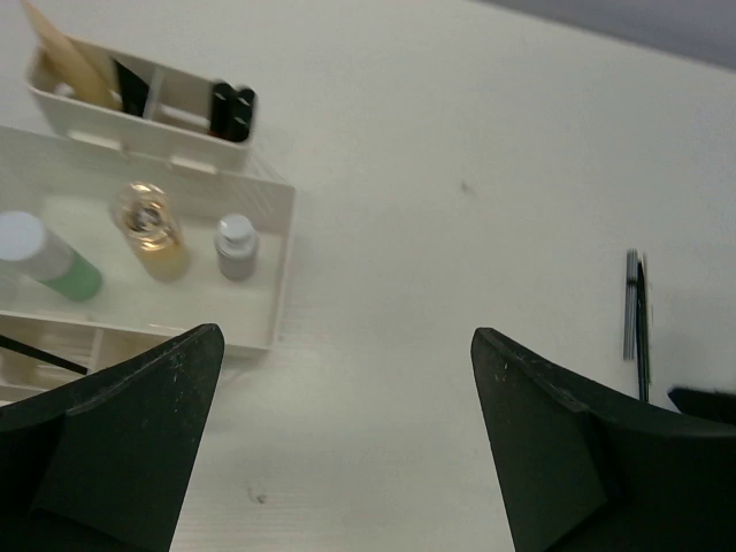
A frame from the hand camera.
Query: If we moved the small grey bottle at pixel (236, 240) instead of the camera, which way sideways would it need to go to be horizontally centred in the photo?
Result: right
Query: Need to move the gripper toward the white tray at pixel (52, 178) — which way sideways should it go?
Result: left
